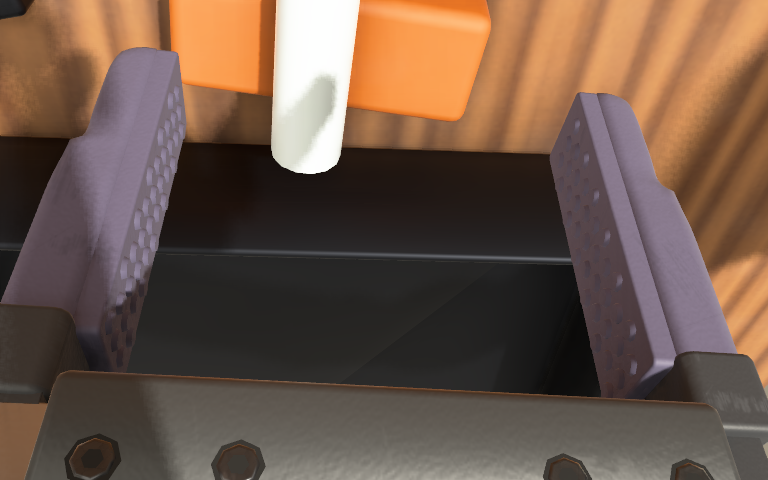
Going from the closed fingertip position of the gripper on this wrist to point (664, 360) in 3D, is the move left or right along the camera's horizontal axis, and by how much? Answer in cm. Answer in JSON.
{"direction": "right", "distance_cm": 3.8}

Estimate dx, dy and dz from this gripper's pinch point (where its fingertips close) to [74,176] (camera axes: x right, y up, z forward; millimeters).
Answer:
(-41, -15, -31)

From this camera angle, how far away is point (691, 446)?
72 millimetres

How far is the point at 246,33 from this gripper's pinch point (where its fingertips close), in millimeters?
152

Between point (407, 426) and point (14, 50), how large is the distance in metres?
0.295

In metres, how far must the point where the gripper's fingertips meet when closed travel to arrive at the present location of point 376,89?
0.157

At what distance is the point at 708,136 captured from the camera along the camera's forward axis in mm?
336

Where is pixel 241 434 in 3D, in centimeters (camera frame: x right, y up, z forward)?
(-1.4, -1.8, 6.7)

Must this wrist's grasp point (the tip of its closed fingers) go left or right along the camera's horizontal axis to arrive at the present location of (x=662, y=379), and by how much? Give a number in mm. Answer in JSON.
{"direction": "right", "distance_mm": 38}

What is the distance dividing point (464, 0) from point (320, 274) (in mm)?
184

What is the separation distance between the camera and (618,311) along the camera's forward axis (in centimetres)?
10.1

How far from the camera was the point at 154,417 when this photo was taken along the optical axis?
0.067 m

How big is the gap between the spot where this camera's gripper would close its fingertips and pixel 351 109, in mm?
198

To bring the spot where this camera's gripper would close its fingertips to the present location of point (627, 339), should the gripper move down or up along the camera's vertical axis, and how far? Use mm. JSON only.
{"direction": "down", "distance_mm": 38}

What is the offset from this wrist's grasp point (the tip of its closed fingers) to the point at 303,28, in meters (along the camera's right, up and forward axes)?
(-0.025, 0.045, 0.104)

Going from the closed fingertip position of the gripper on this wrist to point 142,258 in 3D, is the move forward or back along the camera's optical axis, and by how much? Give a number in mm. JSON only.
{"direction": "back", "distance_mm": 25}

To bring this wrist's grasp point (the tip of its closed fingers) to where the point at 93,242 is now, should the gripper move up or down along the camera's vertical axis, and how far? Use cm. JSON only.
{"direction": "down", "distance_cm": 2.4}

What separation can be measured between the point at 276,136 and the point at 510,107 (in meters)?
0.114

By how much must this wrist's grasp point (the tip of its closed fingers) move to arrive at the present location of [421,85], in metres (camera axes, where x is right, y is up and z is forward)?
(0.016, 0.037, 0.152)

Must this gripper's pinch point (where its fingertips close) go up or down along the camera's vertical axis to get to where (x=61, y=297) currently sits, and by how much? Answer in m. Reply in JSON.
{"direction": "down", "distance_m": 0.031}
